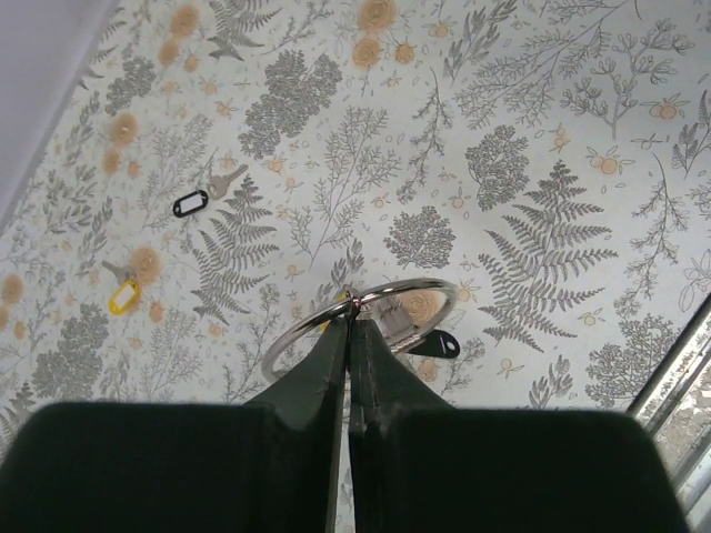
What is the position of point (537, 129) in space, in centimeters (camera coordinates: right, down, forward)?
(15.2, -12.2, 36.5)

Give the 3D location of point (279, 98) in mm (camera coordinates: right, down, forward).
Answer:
(-82, -182, 449)

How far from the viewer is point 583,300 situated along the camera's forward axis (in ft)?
1.12

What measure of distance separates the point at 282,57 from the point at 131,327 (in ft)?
1.12

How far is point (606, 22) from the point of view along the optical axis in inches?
13.93

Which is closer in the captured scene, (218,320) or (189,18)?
(218,320)

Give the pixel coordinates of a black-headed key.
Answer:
[440, 345]

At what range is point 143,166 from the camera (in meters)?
0.50

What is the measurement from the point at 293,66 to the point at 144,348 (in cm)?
34.6

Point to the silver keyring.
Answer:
(412, 291)

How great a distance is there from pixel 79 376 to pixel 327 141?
40.0 centimetres

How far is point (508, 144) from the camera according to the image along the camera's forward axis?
1.218ft

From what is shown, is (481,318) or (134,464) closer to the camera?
(134,464)

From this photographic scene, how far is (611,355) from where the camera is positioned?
333 mm

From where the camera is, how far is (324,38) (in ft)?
1.44

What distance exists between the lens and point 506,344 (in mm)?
359

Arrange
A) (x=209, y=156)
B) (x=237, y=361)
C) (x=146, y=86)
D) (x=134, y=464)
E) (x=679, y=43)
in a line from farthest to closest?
(x=146, y=86) → (x=209, y=156) → (x=237, y=361) → (x=679, y=43) → (x=134, y=464)

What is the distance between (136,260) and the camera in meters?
0.49

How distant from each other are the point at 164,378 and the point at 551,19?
1.681 feet
